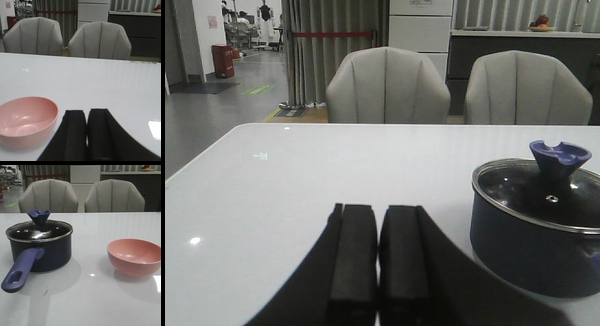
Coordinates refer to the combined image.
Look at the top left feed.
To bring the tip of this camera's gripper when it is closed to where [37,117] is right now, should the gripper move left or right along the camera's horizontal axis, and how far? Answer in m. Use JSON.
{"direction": "left", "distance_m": 0.108}

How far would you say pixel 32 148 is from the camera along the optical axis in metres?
0.337

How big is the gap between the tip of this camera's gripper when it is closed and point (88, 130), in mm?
27

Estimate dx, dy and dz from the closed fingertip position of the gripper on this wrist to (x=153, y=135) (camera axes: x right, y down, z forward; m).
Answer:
(0.162, 0.097, 0.265)

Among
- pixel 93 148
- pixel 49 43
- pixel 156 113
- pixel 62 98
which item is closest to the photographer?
pixel 93 148

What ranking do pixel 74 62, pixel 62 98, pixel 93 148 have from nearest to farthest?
1. pixel 93 148
2. pixel 62 98
3. pixel 74 62

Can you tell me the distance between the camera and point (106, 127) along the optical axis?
0.294 ft

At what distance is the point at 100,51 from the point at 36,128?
40.88 inches

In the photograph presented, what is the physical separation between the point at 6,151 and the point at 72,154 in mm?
310

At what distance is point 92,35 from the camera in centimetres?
130.3

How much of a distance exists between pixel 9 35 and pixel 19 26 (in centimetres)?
11.3

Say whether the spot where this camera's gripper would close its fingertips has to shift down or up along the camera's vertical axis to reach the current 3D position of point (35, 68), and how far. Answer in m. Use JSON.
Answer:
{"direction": "up", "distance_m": 0.081}

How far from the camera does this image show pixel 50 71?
2.353 ft

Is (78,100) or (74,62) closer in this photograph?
(78,100)

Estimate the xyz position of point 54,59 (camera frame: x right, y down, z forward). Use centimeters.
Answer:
(-13.9, -11.4, 88.6)

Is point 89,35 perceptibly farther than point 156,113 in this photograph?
Yes

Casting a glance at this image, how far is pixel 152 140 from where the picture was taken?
0.368 meters

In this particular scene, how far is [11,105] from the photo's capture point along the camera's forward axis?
1.244 ft

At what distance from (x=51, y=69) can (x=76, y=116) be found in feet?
2.161

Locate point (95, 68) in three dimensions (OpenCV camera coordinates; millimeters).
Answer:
(71, -58, 777)

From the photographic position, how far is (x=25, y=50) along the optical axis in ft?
4.618

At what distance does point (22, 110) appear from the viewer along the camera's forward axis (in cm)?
39.3

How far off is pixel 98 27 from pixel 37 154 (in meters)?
1.164

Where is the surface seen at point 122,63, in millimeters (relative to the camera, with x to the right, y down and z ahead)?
(220, -90, 859)

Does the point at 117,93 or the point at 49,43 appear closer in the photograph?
the point at 117,93

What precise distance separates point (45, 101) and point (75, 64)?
1.475 feet

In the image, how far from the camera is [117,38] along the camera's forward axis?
1.248m
